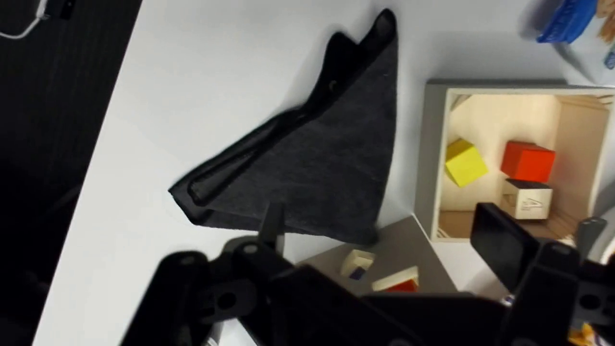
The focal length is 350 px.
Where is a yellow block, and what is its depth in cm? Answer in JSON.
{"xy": [466, 167], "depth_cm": 31.7}
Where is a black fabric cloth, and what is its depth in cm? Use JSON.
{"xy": [317, 169], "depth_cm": 33.3}
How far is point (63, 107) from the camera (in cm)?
112.2
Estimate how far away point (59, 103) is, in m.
1.119
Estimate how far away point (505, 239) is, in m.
0.133
